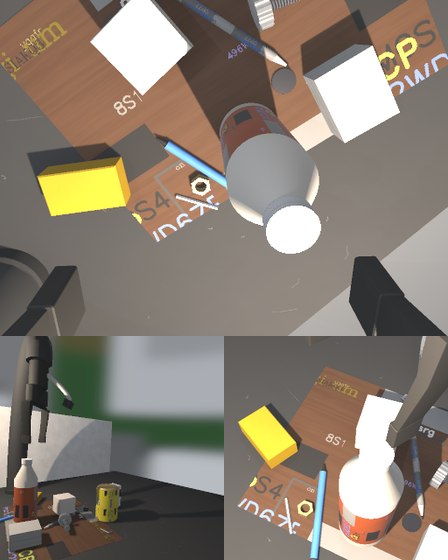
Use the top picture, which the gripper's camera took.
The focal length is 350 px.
Q1. what's the forward distance to the block at (x=142, y=43) from the fingertips along the gripper's axis
Use inches. Number only.
A1. 7.2

Q2. what's the forward distance to the nut at (x=200, y=190) from the fingertips along the gripper's axis
Use inches. Number only.
A2. 9.4

Q3. what's the forward distance to the coin at (x=283, y=80) from the fingertips along the gripper's axis
Use inches. Number only.
A3. 9.5

Q4. what's the forward distance to the driver bit at (x=196, y=202) from the fingertips along the gripper's axis
Use inches. Number only.
A4. 9.5

Q5. what's the forward distance to the pen at (x=193, y=161) from the fingertips along the gripper's axis
Use inches. Number only.
A5. 9.2

Q6. what's the forward distance to the bottle at (x=270, y=176) from the fingertips along the gripper's axis
Use inches. Number only.
A6. 3.2

Q7. Does the coin at (x=283, y=80) appear on the left or right relative to the tool tip?
A7. right

Q8. You're looking through the wrist camera. How would you move to aim straight at the block at (x=142, y=43) in inches?
A8. left 2.3; up 3.6

